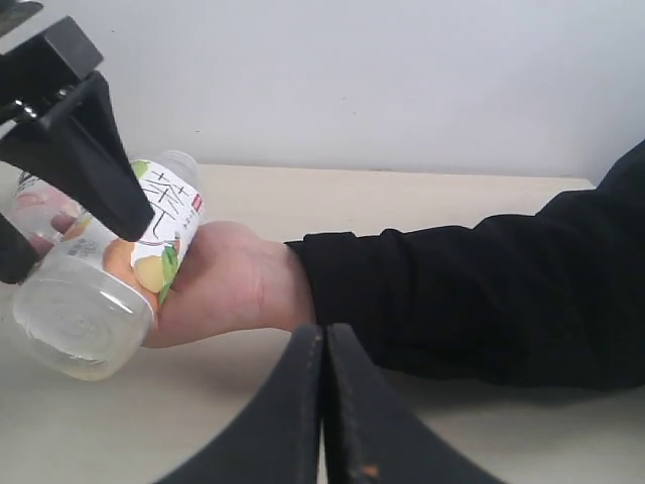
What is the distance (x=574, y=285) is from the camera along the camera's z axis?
29.2 cm

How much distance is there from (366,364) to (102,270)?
0.150 m

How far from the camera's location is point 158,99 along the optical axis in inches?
24.17

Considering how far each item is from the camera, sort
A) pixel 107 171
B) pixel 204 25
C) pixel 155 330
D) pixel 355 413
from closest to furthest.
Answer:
pixel 355 413
pixel 107 171
pixel 155 330
pixel 204 25

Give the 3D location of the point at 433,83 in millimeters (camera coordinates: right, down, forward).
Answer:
(141, -173, 622)

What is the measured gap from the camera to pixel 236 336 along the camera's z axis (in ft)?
1.269

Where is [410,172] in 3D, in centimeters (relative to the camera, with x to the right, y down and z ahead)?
(12.5, -6.9, 69.3)

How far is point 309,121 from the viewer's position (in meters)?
0.643

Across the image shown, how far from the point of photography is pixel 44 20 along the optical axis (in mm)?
557

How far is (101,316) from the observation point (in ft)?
0.690

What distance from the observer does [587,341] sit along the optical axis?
29.0 centimetres

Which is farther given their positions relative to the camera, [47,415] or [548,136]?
[548,136]

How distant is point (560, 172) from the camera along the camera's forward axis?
2.337 ft

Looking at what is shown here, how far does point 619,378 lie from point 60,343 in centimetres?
30.6

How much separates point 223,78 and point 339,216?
22.2 centimetres

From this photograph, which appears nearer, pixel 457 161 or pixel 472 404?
pixel 472 404

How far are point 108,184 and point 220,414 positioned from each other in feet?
0.615
